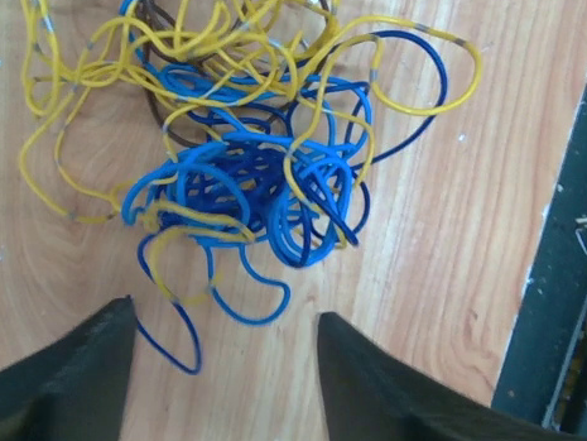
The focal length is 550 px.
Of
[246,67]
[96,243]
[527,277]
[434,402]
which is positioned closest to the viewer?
[434,402]

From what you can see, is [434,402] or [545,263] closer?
[434,402]

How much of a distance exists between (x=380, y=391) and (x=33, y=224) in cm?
15.2

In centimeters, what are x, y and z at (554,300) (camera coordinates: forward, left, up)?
(23.1, -10.4, -3.2)

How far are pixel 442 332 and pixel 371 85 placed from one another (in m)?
0.098

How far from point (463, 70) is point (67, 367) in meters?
0.164

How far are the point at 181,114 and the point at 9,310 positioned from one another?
0.101m

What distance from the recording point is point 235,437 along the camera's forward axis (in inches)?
8.60

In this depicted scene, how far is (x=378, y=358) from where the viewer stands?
0.107 metres

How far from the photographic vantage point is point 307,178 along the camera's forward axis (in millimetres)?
157

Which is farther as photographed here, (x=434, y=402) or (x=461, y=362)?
(x=461, y=362)

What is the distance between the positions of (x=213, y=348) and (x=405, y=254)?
0.267ft

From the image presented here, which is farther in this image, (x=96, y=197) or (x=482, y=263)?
(x=482, y=263)

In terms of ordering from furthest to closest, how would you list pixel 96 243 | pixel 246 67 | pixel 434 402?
1. pixel 96 243
2. pixel 246 67
3. pixel 434 402

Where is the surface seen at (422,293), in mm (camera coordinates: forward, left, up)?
(214, -48, -28)

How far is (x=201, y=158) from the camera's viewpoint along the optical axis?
0.156 meters

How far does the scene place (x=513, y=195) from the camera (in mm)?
209

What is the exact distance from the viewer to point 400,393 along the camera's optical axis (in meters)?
0.089

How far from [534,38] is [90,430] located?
7.31 inches

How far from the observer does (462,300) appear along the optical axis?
216 millimetres

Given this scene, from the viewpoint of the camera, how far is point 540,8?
196 millimetres

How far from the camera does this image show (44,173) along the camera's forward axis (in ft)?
0.617

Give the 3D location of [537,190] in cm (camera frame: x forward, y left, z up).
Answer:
(20.9, -8.7, 1.1)
